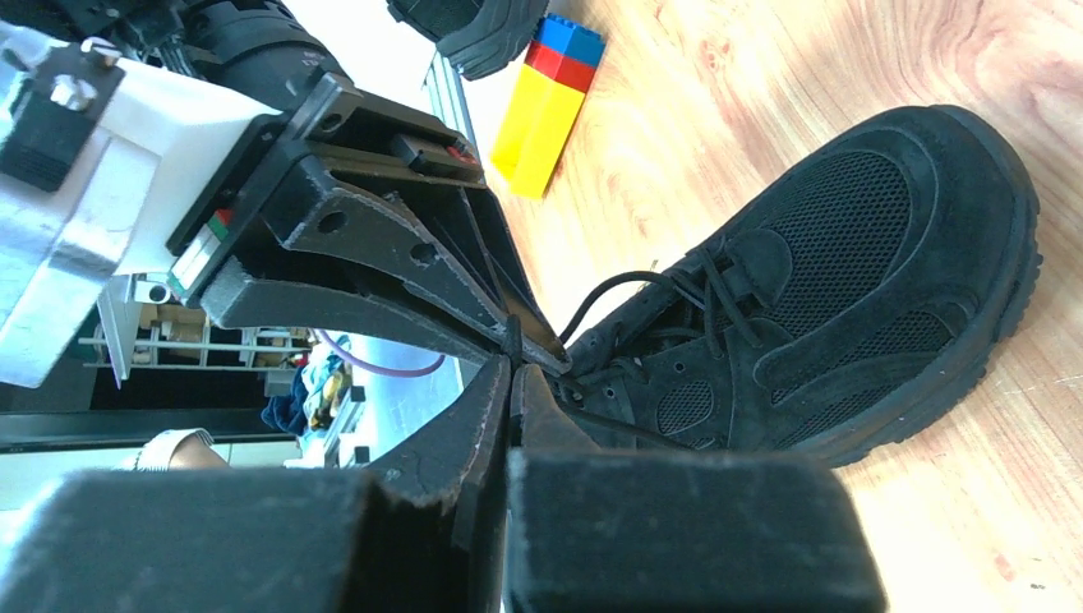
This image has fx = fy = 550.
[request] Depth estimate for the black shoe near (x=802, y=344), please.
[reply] Around 192 millimetres
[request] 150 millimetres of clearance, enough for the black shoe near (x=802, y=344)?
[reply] Yes
